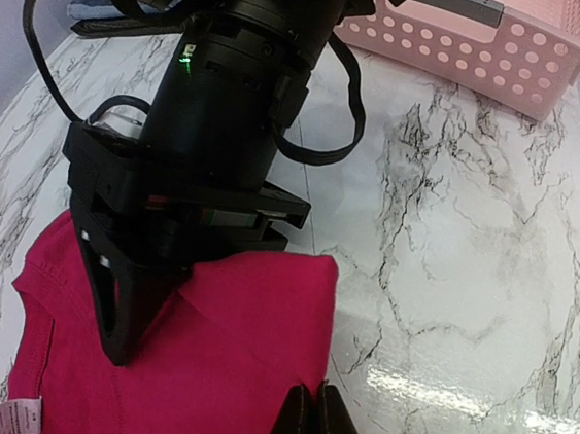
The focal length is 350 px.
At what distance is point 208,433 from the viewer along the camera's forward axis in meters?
0.13

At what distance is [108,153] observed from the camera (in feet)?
0.33

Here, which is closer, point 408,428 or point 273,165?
point 408,428

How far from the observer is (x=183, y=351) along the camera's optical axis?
0.473 feet

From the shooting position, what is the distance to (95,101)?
0.976ft

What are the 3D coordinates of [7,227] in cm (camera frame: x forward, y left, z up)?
(25.0, 26.2, -0.9)

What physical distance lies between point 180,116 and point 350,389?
146mm

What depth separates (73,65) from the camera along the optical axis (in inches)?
13.61

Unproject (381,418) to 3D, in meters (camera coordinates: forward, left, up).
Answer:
(0.149, -0.044, -0.100)

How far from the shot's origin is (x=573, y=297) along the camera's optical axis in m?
0.15

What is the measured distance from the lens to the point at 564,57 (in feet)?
0.48

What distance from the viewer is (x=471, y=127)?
0.21 m

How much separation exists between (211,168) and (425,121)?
16.6cm

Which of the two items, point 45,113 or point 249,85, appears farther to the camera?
point 45,113

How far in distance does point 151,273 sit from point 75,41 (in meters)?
0.45

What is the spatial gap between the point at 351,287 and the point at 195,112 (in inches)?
4.74

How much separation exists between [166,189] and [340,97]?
178mm

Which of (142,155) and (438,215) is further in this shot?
(438,215)

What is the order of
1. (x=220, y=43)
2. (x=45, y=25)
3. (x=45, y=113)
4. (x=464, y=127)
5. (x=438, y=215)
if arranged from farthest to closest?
(x=45, y=25) > (x=45, y=113) > (x=464, y=127) > (x=438, y=215) > (x=220, y=43)

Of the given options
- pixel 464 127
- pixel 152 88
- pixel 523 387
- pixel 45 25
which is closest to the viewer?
pixel 523 387

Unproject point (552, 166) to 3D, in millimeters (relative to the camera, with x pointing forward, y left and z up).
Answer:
(189, -180, 36)

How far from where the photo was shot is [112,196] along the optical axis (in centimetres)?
9.6

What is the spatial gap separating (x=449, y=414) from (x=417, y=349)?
0.130 feet
